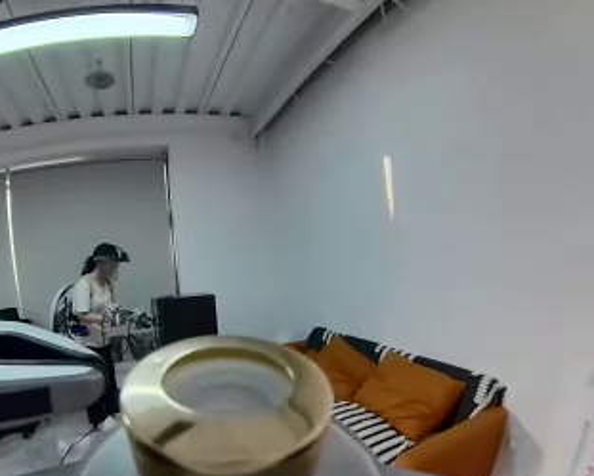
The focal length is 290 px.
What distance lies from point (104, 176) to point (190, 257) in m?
1.35

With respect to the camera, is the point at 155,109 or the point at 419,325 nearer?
the point at 419,325

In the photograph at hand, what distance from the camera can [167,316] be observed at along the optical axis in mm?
1746

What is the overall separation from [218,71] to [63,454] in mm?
3434

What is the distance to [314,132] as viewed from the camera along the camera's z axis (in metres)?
2.61

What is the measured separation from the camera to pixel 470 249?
4.605ft

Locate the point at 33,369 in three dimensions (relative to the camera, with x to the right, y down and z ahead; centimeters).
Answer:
(-14.7, 6.6, 10.7)

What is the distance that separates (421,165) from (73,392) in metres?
1.84

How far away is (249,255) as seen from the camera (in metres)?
3.22

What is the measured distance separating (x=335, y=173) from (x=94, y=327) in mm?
2272

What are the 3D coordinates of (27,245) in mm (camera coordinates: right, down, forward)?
(-2819, -106, 2311)

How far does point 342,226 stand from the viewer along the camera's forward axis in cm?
230.2

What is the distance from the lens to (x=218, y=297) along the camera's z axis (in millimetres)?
3006

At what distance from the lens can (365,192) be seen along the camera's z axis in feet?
6.83

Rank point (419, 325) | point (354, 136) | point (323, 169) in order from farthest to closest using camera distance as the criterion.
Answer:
point (323, 169), point (354, 136), point (419, 325)

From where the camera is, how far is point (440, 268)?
1559 mm

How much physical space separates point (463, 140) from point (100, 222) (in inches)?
125.76

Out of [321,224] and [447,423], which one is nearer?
[447,423]

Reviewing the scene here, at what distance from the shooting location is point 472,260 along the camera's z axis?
139.2 centimetres

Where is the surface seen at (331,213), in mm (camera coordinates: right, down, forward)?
(277, -202, 2429)

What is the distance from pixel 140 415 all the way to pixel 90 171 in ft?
11.76

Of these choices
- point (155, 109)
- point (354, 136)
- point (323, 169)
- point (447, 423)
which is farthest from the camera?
point (155, 109)

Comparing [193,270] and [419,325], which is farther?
[193,270]
